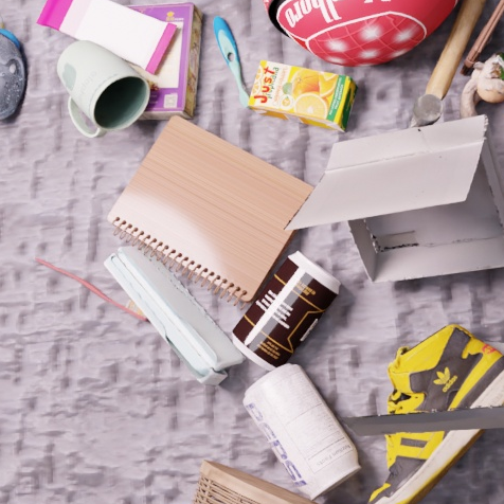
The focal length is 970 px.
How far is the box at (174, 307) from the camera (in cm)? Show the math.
Opposite edges: (118, 248), (226, 375)
Physical size ≈ 19.9 cm
Size in pixels = √((226 - 118)² + (375 - 248)²) = 167 px
Distance = focal length × physical size / size in pixels = 970 × 19.9 / 167 = 115.6 cm
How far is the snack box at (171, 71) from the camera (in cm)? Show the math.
Opposite edges: (167, 3), (176, 116)
Physical size ≈ 14.6 cm
Size in pixels = √((176 - 167)² + (116 - 3)²) = 113 px
Distance = focal length × physical size / size in pixels = 970 × 14.6 / 113 = 125.3 cm
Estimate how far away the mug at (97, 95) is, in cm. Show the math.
Opposite edges: (89, 41), (89, 137)
Physical size ≈ 12.0 cm
Size in pixels = 137 - 41 = 96 px
Distance = focal length × physical size / size in pixels = 970 × 12.0 / 96 = 121.2 cm
